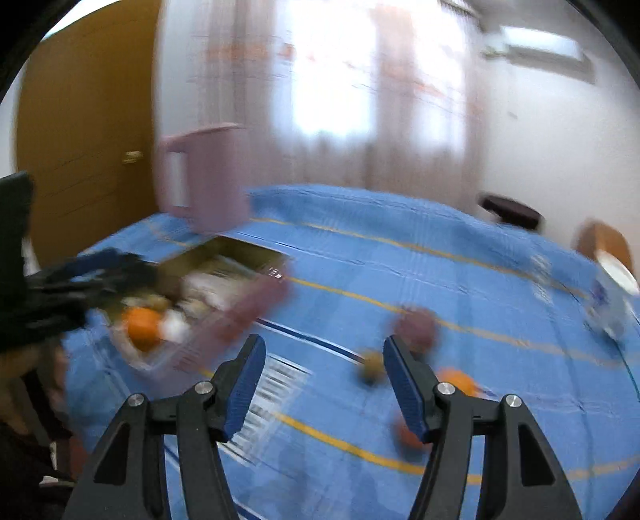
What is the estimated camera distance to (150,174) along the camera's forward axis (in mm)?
838

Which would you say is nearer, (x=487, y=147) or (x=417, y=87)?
(x=417, y=87)

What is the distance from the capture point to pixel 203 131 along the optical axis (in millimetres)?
349

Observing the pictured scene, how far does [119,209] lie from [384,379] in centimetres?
119.5

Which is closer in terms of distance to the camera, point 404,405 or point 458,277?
point 404,405

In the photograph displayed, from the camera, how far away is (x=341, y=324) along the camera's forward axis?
24.2 cm

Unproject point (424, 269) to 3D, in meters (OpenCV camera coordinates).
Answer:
(0.145, -0.008, 0.328)

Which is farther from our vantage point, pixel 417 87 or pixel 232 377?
pixel 417 87

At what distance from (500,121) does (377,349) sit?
262.3 cm

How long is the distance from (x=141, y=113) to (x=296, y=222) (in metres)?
0.967

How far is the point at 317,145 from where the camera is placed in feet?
3.765

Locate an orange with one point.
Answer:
[458, 380]

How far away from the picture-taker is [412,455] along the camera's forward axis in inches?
5.00

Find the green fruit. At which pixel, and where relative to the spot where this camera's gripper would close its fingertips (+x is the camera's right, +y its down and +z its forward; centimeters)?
(372,366), offset (3.8, 3.4, 5.0)

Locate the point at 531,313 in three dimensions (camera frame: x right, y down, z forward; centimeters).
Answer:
(28.0, 5.0, 23.8)

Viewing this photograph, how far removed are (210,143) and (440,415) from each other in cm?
48.1

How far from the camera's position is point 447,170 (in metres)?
1.706

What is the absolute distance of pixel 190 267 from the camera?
0.311 meters

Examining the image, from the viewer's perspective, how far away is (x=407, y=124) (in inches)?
50.11
